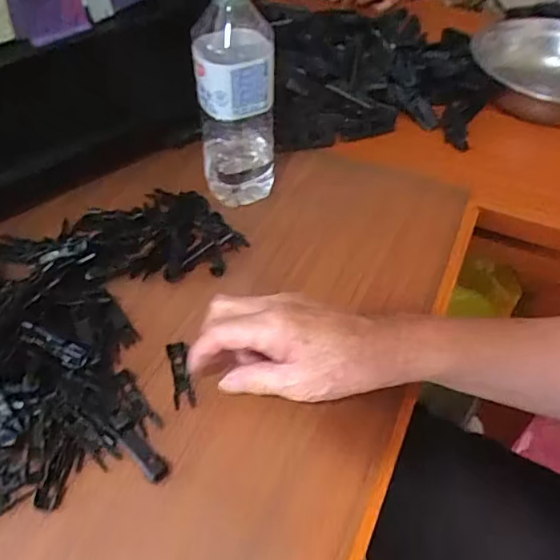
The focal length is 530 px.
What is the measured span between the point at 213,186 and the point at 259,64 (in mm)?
143

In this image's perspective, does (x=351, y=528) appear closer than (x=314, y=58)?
Yes

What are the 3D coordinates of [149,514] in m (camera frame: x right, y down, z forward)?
(-0.081, 0.146, 0.330)

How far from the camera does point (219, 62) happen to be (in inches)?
16.06

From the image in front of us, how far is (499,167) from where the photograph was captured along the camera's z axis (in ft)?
1.99

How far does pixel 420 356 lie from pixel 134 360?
212 millimetres

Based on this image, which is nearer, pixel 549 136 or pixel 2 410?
pixel 2 410

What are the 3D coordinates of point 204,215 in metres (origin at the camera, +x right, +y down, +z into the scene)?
(-0.071, -0.061, 0.496)

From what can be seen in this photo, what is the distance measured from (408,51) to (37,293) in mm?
534

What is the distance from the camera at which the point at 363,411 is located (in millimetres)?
369

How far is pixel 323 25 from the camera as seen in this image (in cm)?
63.5

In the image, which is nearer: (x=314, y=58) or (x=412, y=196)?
(x=412, y=196)

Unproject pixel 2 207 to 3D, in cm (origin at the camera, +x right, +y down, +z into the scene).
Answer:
(-25.6, -6.7, 48.0)

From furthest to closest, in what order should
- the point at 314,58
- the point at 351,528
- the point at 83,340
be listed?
the point at 314,58 > the point at 83,340 > the point at 351,528

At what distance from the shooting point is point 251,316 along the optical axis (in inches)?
13.56

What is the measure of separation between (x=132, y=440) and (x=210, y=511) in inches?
2.72

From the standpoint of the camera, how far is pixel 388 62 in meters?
0.66

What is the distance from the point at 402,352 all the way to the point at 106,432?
0.20 m

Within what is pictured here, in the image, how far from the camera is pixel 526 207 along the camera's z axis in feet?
1.83

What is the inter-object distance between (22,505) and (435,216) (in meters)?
0.43

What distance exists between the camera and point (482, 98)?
0.67 meters

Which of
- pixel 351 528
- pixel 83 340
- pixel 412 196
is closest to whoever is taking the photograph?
pixel 351 528

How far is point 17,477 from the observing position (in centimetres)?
32.9
